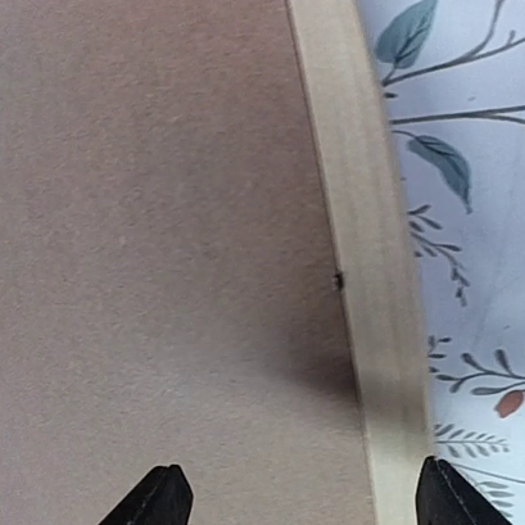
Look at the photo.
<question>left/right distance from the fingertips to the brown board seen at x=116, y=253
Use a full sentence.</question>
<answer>Measured sideways from the fingers, the position of the brown board seen at x=116, y=253 is 6.6 cm left.</answer>
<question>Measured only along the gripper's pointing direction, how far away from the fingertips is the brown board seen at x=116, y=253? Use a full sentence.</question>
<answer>The approach-axis offset between the TCP and the brown board seen at x=116, y=253 is 7.7 cm.</answer>
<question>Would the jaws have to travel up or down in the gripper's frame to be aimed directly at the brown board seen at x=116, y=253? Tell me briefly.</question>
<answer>Go up.</answer>
